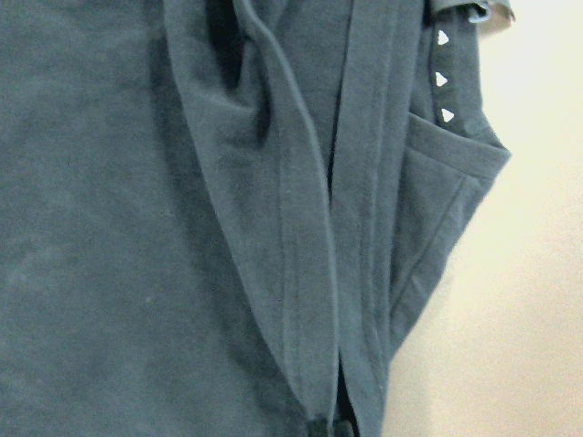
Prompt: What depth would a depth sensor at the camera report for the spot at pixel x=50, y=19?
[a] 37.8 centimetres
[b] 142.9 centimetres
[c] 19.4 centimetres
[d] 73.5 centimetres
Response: c

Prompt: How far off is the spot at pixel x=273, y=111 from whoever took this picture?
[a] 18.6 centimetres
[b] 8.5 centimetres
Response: a

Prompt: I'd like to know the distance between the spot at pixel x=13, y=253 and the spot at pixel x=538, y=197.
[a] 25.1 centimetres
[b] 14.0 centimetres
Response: a

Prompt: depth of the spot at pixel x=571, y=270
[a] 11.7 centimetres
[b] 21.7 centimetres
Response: b

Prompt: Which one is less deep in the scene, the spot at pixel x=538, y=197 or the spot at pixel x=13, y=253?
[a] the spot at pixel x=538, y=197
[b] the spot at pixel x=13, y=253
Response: b

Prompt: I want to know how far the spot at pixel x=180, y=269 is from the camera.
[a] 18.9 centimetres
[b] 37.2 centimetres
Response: a

